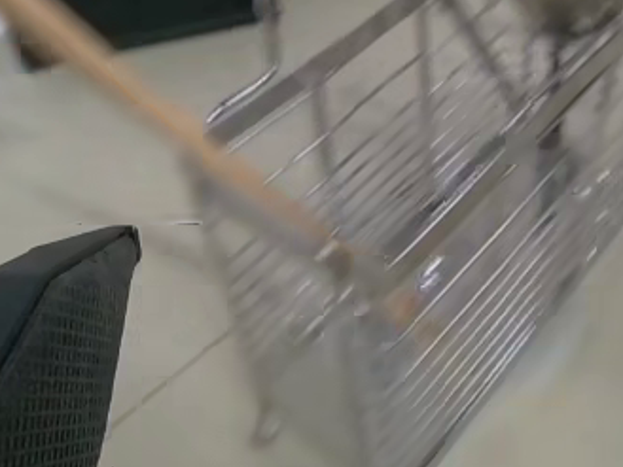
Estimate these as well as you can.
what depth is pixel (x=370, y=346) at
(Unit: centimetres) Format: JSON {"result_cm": 21.8}
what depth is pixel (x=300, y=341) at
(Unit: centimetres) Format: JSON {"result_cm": 29.5}
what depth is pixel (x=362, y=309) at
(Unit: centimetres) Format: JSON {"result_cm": 20.5}
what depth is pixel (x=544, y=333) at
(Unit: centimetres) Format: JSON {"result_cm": 32.2}
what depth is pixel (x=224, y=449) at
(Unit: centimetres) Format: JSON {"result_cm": 30.2}
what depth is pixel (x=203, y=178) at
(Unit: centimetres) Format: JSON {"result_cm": 21.8}
